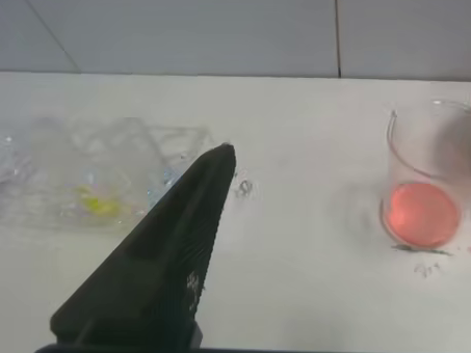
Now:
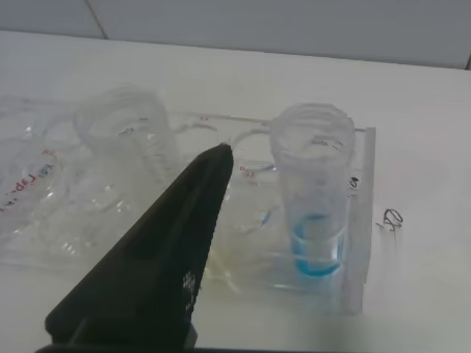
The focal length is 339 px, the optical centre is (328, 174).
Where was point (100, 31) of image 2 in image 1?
[73, 66]
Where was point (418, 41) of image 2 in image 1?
[296, 58]
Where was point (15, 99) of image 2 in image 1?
[12, 119]
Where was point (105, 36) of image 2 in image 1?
[78, 70]
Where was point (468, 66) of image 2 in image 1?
[340, 75]
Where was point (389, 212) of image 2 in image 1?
[244, 182]
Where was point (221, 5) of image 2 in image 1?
[152, 43]
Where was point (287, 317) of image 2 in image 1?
hidden
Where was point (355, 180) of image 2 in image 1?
hidden
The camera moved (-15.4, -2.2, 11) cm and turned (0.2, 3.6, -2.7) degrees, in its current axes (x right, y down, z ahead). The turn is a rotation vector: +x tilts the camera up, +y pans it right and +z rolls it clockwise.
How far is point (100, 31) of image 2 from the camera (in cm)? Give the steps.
In image 1: (73, 66)
Lens distortion: small
With the camera's turn undone = (73, 66) rotated by (-0.2, -3.6, 2.7) degrees = (44, 49)
Shift in x = 44 - 100 = -56 px
Pixels from centre = 44 - 328 = -284 px
Depth = (focal length × move right - pixels from centre × move ahead) / shift = (339 × (-15.4) - (-284) × 11) / (-56) = (-5220.6 - (-3124)) / (-56) = -2096.6 / (-56) = 37.4 cm
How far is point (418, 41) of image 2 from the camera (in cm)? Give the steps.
In image 1: (296, 58)
Lens distortion: small
With the camera's turn undone = (296, 58) rotated by (-0.2, -3.6, 2.7) degrees = (280, 57)
Shift in x = 280 - 418 = -138 px
Pixels from centre = 280 - 328 = -48 px
Depth = (focal length × move right - pixels from centre × move ahead) / shift = (339 × (-15.4) - (-48) × 11) / (-138) = (-5220.6 - (-528)) / (-138) = -4692.6 / (-138) = 34.0 cm
